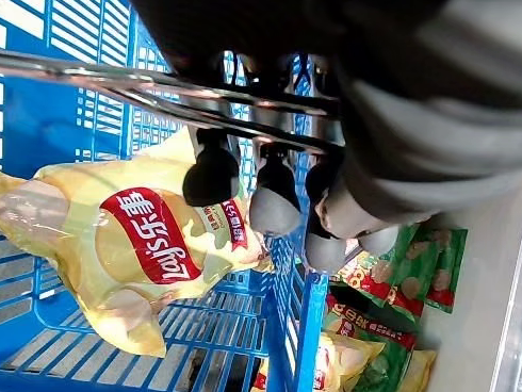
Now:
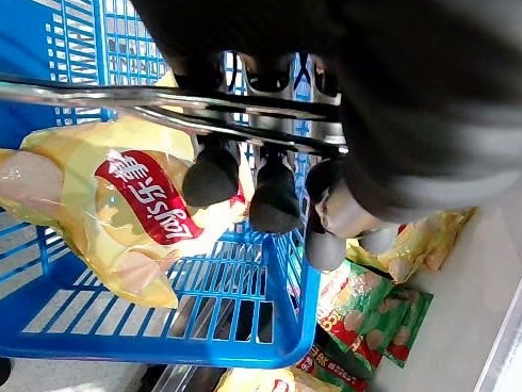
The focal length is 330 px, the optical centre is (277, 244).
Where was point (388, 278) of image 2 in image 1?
hidden
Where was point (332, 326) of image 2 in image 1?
[361, 282]
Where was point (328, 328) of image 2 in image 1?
[357, 285]
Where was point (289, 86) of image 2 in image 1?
on the gripper
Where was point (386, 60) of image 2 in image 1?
on the gripper
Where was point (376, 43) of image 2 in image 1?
on the gripper
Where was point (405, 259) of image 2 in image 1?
hidden
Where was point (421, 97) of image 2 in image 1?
on the gripper
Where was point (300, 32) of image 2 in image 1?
on the gripper
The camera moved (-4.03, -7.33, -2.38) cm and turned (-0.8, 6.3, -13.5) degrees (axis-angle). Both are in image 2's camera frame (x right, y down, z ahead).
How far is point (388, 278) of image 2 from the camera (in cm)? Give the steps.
Same point in image 1: hidden, so can't triangulate
Estimated depth ≈ 67.1 cm
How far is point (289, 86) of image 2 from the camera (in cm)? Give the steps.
Same point in image 1: it moves with the camera, so can't triangulate
Estimated depth ≈ 10.7 cm
